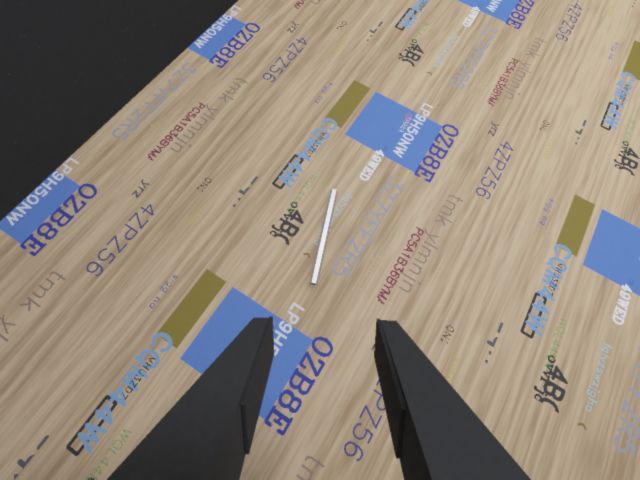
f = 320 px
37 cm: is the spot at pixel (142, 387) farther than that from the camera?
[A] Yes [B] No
B

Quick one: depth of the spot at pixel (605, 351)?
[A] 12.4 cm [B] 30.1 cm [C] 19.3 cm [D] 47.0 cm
C

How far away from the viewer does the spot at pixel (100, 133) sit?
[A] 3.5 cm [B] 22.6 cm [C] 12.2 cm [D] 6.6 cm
B

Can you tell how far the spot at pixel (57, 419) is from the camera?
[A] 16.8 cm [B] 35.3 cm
A

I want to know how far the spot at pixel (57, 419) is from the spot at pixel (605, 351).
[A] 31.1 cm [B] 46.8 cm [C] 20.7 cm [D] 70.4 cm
A

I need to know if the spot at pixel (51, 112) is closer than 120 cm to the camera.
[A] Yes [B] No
A

